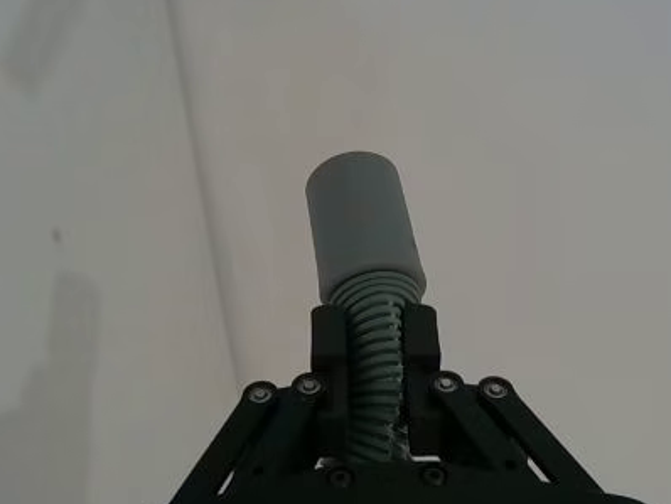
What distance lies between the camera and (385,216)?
181 mm

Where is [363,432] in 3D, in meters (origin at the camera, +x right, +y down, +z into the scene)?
(0.007, 0.042, 0.155)

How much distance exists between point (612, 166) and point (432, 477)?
37.0cm

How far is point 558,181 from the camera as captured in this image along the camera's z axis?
42.8cm

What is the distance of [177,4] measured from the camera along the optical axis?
0.422 metres

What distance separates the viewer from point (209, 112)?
1.384 feet

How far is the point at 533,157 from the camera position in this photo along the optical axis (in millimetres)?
429

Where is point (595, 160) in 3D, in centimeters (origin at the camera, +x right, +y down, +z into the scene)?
(17.0, -5.9, 43.0)

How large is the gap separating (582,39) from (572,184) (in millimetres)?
97

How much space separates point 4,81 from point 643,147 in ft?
1.263

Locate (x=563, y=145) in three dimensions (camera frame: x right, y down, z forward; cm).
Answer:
(14.9, -6.9, 43.0)

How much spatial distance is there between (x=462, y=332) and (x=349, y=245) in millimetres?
259

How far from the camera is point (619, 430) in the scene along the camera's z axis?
0.418 meters

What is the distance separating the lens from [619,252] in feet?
1.403

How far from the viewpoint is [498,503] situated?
0.348 feet

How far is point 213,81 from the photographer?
16.67 inches
